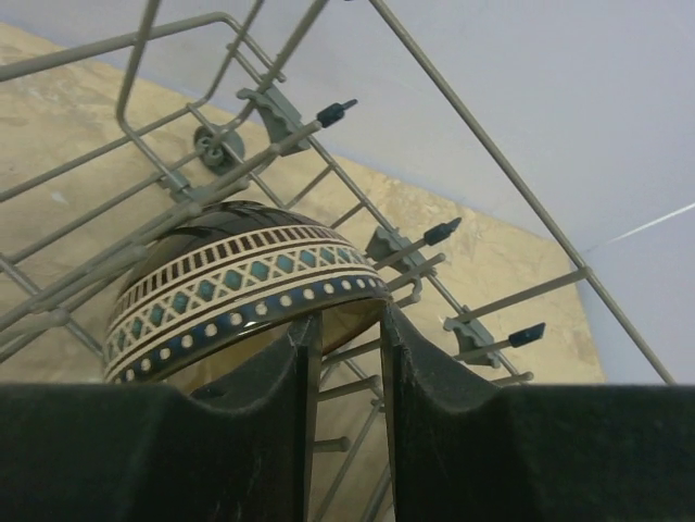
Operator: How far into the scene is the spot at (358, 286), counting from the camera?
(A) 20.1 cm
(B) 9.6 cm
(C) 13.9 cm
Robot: C
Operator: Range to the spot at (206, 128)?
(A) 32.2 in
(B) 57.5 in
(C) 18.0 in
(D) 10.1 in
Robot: D
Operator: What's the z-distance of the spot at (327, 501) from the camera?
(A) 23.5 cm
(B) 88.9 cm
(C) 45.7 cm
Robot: A
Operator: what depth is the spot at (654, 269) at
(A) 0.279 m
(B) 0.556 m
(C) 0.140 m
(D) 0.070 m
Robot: B
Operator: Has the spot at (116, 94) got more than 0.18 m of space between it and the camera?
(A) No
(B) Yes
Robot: B
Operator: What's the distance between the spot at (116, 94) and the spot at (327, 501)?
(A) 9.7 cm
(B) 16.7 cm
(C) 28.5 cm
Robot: C
